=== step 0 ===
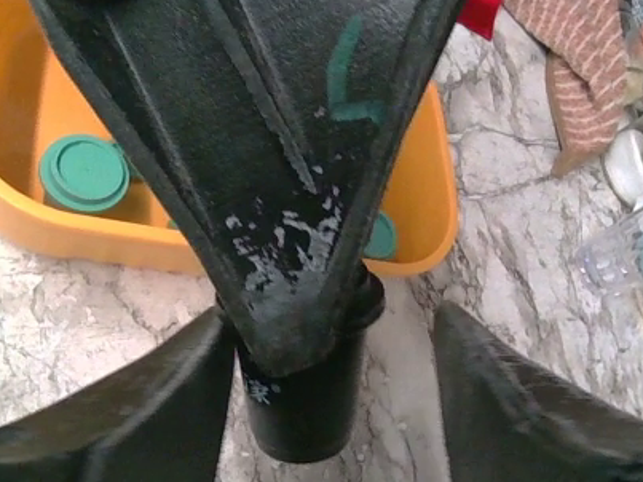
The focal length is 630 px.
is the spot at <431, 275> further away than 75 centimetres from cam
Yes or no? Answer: no
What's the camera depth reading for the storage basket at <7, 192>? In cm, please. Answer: 22.8 centimetres
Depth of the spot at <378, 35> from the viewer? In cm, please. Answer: 9.5 centimetres
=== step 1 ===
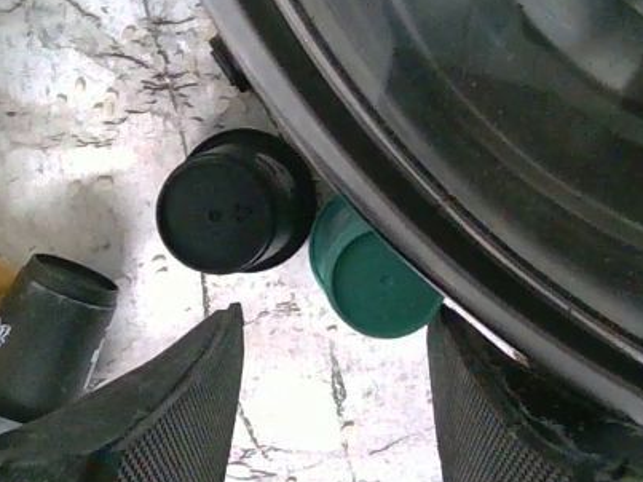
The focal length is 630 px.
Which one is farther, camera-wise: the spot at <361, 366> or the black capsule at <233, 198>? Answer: the spot at <361, 366>
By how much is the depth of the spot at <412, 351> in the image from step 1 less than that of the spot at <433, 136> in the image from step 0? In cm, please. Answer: 19.2 centimetres
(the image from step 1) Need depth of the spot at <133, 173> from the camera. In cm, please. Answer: 17.3 centimetres
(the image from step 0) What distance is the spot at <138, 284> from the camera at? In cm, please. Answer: 30.8 centimetres
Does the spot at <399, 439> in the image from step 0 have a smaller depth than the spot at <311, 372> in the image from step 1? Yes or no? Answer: no
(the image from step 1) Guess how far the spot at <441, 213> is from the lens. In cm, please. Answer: 9.2 centimetres
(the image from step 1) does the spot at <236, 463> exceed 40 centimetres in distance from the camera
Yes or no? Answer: no
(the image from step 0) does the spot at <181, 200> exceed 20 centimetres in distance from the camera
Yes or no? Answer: no
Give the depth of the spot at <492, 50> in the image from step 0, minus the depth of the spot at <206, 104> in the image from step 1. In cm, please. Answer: 37.5 centimetres
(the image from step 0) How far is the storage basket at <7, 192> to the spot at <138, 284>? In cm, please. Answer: 9.2 centimetres
